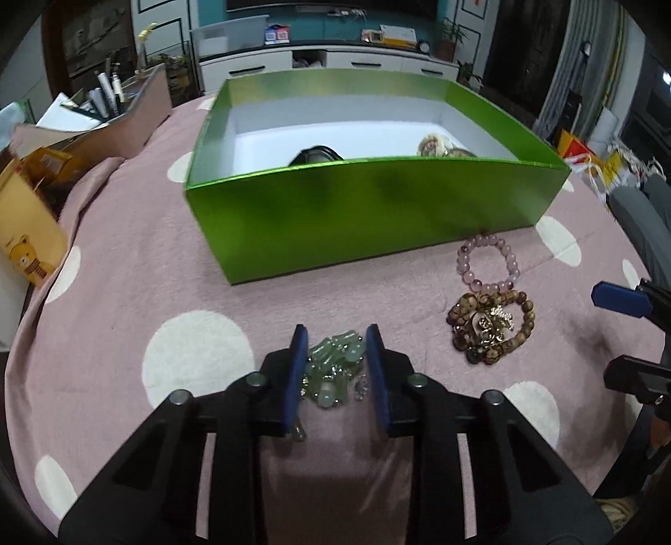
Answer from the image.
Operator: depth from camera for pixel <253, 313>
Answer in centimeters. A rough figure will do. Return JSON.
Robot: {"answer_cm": 14}
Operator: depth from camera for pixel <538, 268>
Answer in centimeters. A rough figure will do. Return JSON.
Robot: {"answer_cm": 17}
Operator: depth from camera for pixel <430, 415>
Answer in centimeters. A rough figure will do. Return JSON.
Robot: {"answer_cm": 6}
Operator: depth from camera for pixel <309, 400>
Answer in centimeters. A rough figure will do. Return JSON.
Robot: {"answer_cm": 11}
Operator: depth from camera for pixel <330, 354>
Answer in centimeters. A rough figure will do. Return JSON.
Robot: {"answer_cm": 12}
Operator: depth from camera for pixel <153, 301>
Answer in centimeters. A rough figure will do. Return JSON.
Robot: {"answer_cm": 14}
